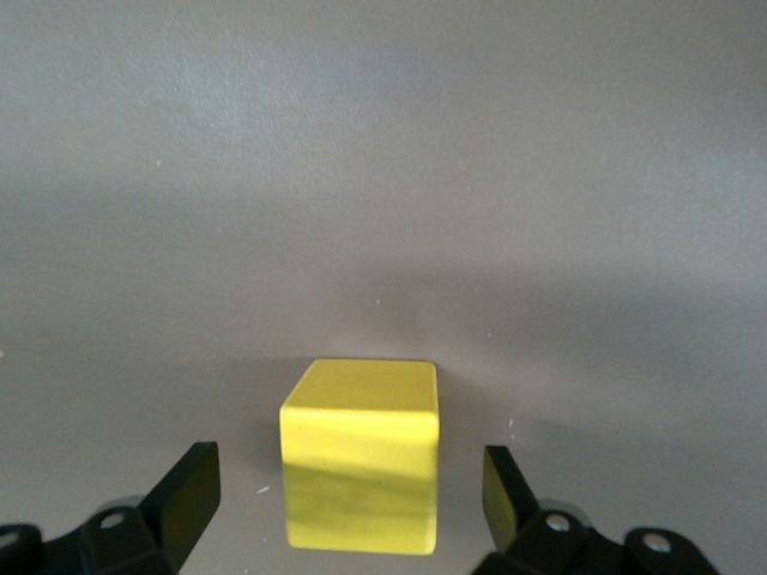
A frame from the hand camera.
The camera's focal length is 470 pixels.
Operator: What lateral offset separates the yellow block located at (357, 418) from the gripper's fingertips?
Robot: right by 0.002 m
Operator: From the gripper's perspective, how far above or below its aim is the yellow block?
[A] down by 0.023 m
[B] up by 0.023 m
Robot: [B]
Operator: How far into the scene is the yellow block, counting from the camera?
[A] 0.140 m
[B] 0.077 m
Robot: [A]
